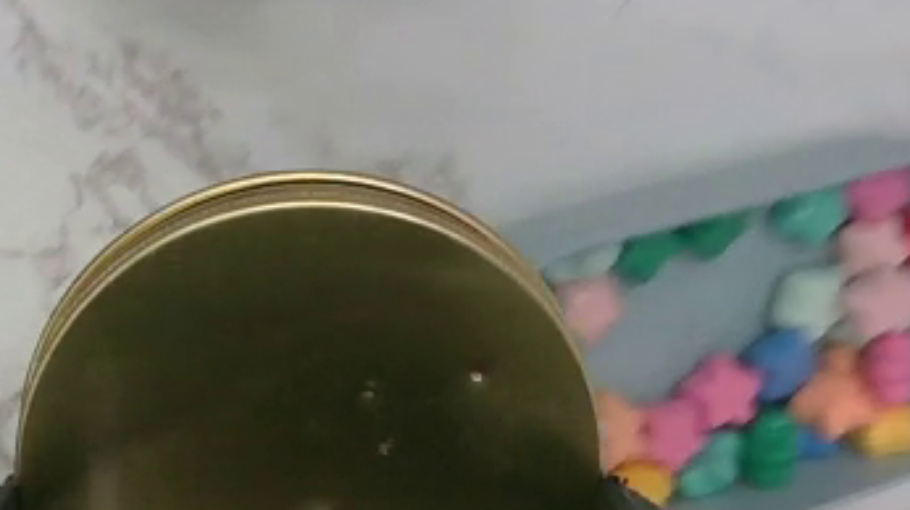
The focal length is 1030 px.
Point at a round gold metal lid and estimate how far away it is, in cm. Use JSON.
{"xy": [309, 435], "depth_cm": 13.9}
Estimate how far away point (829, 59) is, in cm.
30.9
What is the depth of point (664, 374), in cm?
31.7
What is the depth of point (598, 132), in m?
0.293
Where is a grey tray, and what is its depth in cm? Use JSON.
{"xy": [698, 308], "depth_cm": 31.4}
